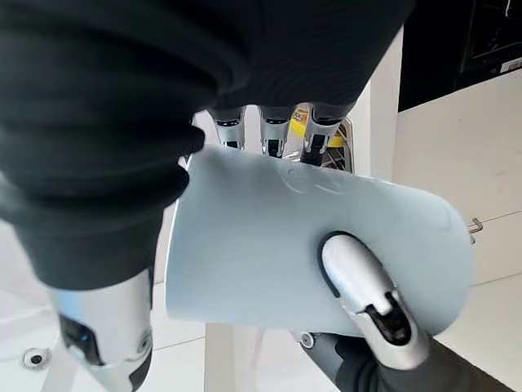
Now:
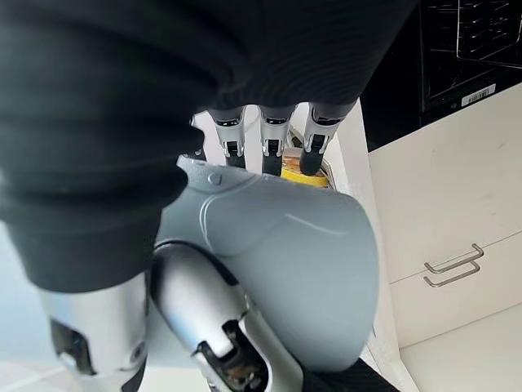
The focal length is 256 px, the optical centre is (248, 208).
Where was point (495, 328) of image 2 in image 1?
[476, 296]
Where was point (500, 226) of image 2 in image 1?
[505, 202]
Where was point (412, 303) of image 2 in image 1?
hidden
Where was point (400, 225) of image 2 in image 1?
hidden
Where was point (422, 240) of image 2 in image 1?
hidden
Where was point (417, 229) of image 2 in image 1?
hidden
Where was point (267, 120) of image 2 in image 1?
on the gripper
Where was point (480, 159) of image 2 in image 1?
[505, 132]
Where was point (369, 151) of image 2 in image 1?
[399, 111]
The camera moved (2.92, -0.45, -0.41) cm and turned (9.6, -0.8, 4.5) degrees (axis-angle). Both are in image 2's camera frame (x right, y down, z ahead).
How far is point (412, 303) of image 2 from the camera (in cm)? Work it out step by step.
In image 1: hidden, so can't triangulate
Depth ~ 75.6 cm
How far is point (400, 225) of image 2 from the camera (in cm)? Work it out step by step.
In image 1: hidden, so can't triangulate
Depth ~ 54.5 cm
